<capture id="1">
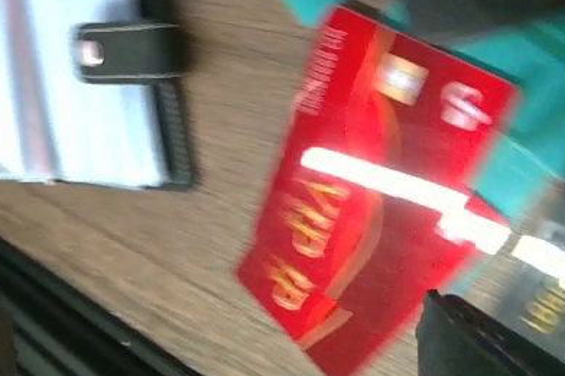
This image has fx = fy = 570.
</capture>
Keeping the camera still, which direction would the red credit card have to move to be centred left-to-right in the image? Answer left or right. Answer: Left
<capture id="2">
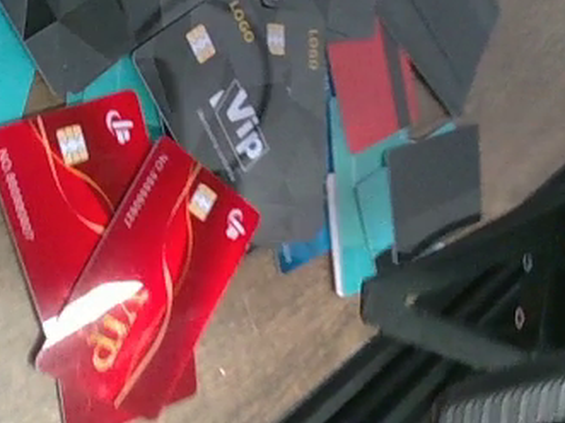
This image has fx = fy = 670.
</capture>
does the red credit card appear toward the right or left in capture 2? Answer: Left
